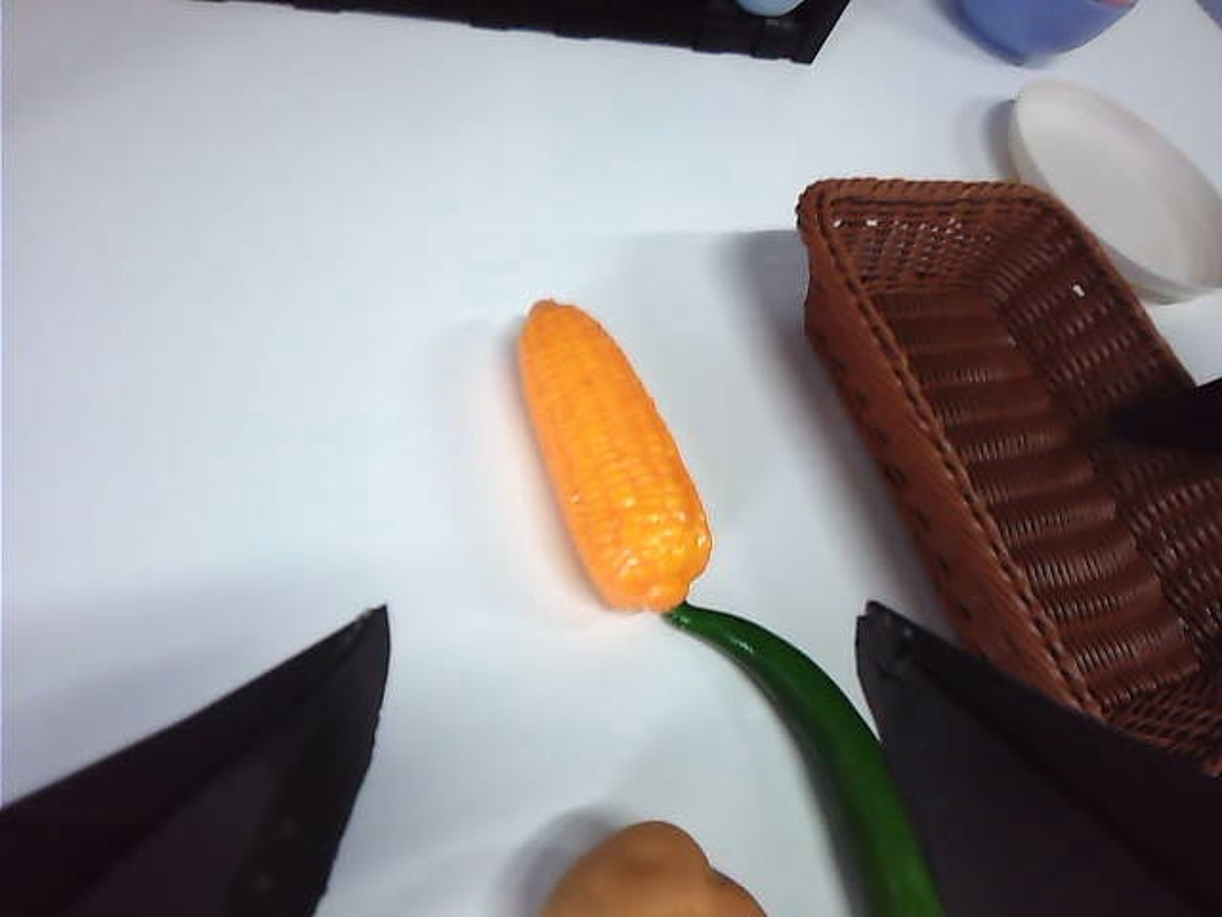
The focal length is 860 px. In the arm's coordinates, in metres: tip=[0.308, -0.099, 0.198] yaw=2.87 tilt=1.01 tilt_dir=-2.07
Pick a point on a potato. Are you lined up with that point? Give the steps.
Potato: pixel (650, 883)
Where the gripper would land if lowered straight down: (433, 860)
Gap right in the image ≈ 0.048 m
Gap up in the image ≈ -0.014 m
Image right, in the arm's axes = (cos(yaw), sin(yaw)) = (cos(2.87), sin(2.87)) = (-0.963, 0.268)
Image up, in the arm's axes = (-sin(yaw), cos(yaw)) = (-0.268, -0.963)
Move = gap right × image right + gap up × image up = 0.048 × (-0.963, 0.268) + (-0.014) × (-0.268, -0.963) = (-0.042, 0.026) m
New position = tip + move = (0.308, -0.099) + (-0.042, 0.026) = (0.266, -0.073) m
Length of the move = √((-0.042)² + 0.026²) = 0.049 m
Lined up (within 0.02 m)? 0.049 ≥ 0.02, so no
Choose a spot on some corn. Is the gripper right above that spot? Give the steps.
Corn: pixel (611, 459)
Where the gripper would land if lowered straight down: (433, 860)
Gap right in the image ≈ 0.038 m
Gap up in the image ≈ 0.124 m
Image right, in the arm's axes = (cos(yaw), sin(yaw)) = (cos(2.87), sin(2.87)) = (-0.963, 0.268)
Image up, in the arm's axes = (-sin(yaw), cos(yaw)) = (-0.268, -0.963)
Move = gap right × image right + gap up × image up = 0.038 × (-0.963, 0.268) + 0.124 × (-0.268, -0.963) = (-0.070, -0.109) m
New position = tip + move = (0.308, -0.099) + (-0.070, -0.109) = (0.238, -0.208) m
Length of the move = √((-0.070)² + (-0.109)²) = 0.130 m
Lined up (within 0.02 m)? 0.130 ≥ 0.02, so no
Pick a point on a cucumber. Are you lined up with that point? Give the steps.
Cucumber: pixel (825, 749)
Where the gripper would land if lowered straight down: (433, 860)
Gap right in the image ≈ 0.129 m
Gap up in the image ≈ 0.039 m
Image right, in the arm's axes = (cos(yaw), sin(yaw)) = (cos(2.87), sin(2.87)) = (-0.963, 0.268)
Image up, in the arm's axes = (-sin(yaw), cos(yaw)) = (-0.268, -0.963)
Move = gap right × image right + gap up × image up = 0.129 × (-0.963, 0.268) + 0.039 × (-0.268, -0.963) = (-0.135, -0.003) m
New position = tip + move = (0.308, -0.099) + (-0.135, -0.003) = (0.173, -0.102) m
Length of the move = √((-0.135)² + (-0.003)²) = 0.135 m
Lined up (within 0.02 m)? 0.135 ≥ 0.02, so no
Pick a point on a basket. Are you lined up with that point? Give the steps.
Basket: pixel (993, 402)
Where the gripper would land if lowered straight down: (433, 860)
Gap right in the image ≈ 0.250 m
Gap up in the image ≈ 0.224 m
Image right, in the arm's axes = (cos(yaw), sin(yaw)) = (cos(2.87), sin(2.87)) = (-0.963, 0.268)
Image up, in the arm's axes = (-sin(yaw), cos(yaw)) = (-0.268, -0.963)
Move = gap right × image right + gap up × image up = 0.250 × (-0.963, 0.268) + 0.224 × (-0.268, -0.963) = (-0.301, -0.149) m
New position = tip + move = (0.308, -0.099) + (-0.301, -0.149) = (0.007, -0.248) m
Length of the move = √((-0.301)² + (-0.149)²) = 0.336 m
Lined up (within 0.02 m)? 0.336 ≥ 0.02, so no
